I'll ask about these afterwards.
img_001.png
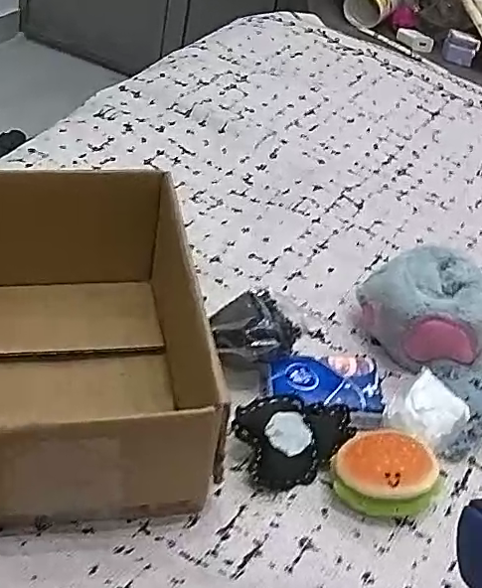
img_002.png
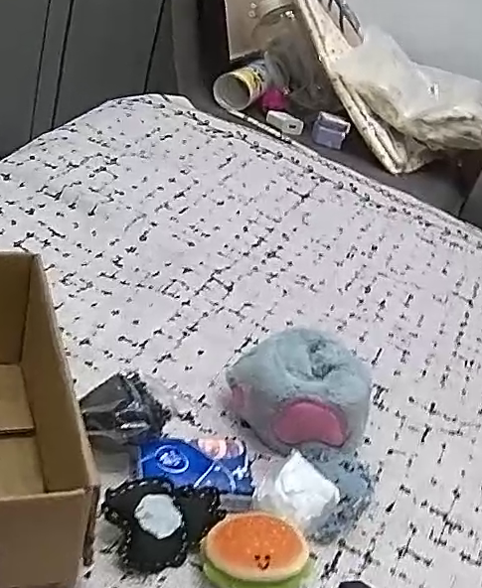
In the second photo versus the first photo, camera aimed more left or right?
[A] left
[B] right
[B] right
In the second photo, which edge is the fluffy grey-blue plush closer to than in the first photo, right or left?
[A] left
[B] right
[A] left
